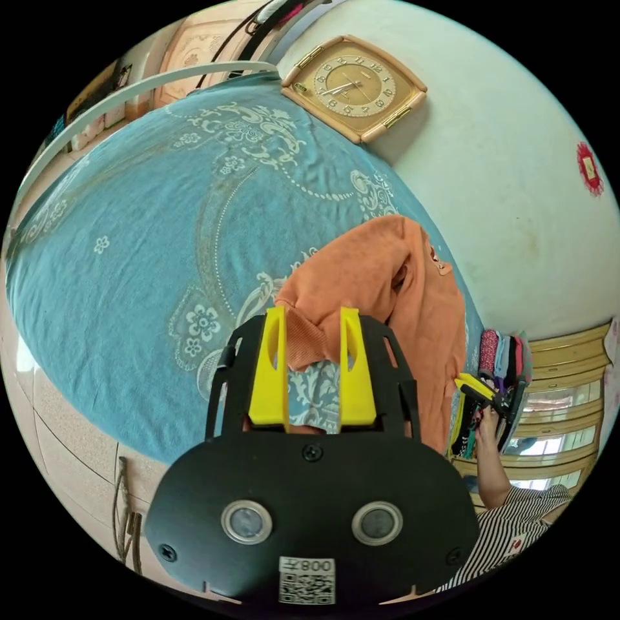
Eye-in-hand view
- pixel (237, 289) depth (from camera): 0.226 metres
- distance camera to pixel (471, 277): 0.857 metres
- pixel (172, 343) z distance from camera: 0.173 metres
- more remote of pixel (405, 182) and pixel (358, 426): pixel (405, 182)
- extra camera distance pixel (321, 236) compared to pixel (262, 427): 0.256 metres
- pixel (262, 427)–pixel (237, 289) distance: 0.198 metres
